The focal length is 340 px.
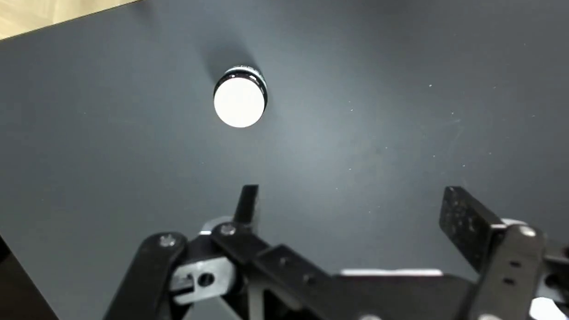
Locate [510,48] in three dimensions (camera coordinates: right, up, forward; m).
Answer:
(0.328, 0.162, 0.486)

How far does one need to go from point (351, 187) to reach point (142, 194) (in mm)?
330

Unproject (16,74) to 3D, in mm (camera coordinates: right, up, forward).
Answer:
(-353, 112, 453)

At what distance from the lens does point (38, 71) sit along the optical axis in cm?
45.4

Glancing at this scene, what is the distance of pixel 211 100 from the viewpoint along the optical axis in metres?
0.485

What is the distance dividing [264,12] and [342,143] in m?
0.218

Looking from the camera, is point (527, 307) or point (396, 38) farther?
point (396, 38)

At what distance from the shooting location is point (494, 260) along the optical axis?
92 mm

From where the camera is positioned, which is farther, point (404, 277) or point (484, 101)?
point (484, 101)

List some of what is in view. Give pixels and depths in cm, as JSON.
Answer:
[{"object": "bottle", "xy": [239, 102], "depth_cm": 37.4}]

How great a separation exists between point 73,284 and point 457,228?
0.636 metres

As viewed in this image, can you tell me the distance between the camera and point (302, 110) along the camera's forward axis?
1.643 ft

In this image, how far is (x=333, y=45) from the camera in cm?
47.0

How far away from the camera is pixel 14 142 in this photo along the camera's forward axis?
48.5cm

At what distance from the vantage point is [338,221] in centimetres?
57.2

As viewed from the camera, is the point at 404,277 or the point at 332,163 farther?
the point at 332,163

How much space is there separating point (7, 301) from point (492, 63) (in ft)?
6.351

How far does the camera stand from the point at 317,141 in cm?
51.9
